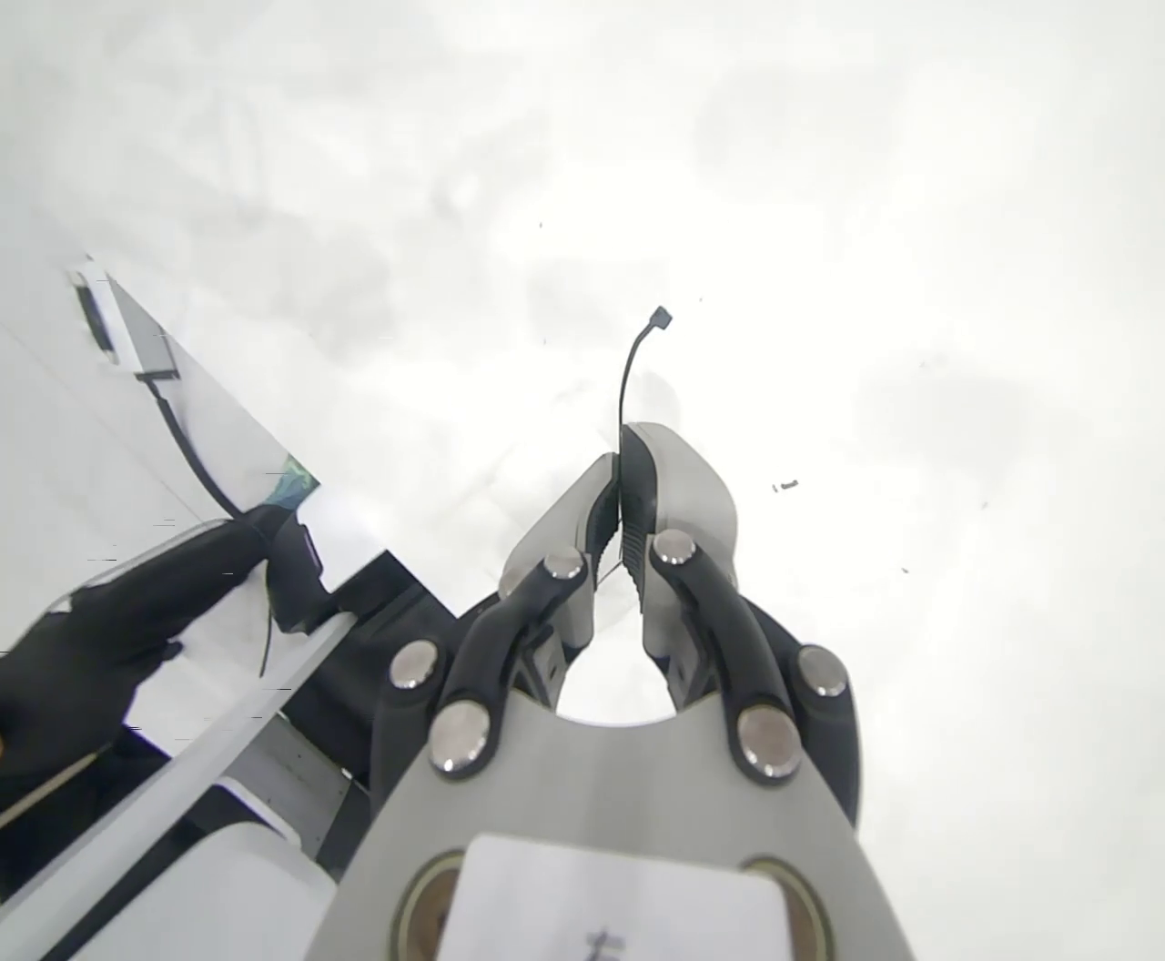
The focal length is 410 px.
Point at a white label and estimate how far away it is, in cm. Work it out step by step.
Location: (528, 899)
Endpoints: (454, 897), (783, 897)
Size in the image = 783 − 454 = 329 px
True size ≈ 3.6 cm
Distance from the camera = focal length × true size / size in the image = 410 × 3.6 / 329 = 4.5 cm
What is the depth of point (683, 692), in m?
0.080
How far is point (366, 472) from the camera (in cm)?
23.3
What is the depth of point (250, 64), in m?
0.177
